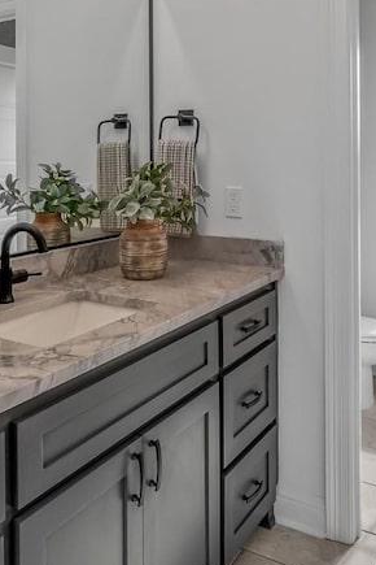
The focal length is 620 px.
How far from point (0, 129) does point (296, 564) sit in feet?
5.58

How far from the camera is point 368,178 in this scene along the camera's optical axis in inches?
142

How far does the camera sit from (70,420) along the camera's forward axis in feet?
4.37

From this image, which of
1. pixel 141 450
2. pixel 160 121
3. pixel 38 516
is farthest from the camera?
pixel 160 121

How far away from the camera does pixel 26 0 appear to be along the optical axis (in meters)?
1.86

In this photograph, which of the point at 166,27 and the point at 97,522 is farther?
the point at 166,27

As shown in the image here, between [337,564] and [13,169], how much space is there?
1657mm

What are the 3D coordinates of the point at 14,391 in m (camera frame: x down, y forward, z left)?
(0.19, 1.17, 0.31)

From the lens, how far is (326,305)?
86.7 inches

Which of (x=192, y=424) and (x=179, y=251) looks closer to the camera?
(x=192, y=424)

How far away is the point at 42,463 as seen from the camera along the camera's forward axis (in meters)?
1.27

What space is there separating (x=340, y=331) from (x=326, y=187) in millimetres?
495

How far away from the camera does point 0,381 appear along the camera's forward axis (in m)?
1.21

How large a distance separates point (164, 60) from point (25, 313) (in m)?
1.20

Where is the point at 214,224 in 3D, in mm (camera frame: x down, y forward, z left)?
(-235, 2391, -102)

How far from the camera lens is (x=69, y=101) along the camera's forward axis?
2113 millimetres

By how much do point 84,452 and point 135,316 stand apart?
38 centimetres

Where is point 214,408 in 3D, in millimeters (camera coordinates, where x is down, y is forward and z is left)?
(345, 1895, -76)

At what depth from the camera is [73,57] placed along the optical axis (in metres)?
2.11

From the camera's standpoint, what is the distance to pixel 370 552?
2296 mm

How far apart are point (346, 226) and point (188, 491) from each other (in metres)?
0.96

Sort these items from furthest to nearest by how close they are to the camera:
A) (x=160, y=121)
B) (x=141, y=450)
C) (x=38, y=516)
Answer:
(x=160, y=121) > (x=141, y=450) > (x=38, y=516)

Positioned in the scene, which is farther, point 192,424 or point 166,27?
point 166,27
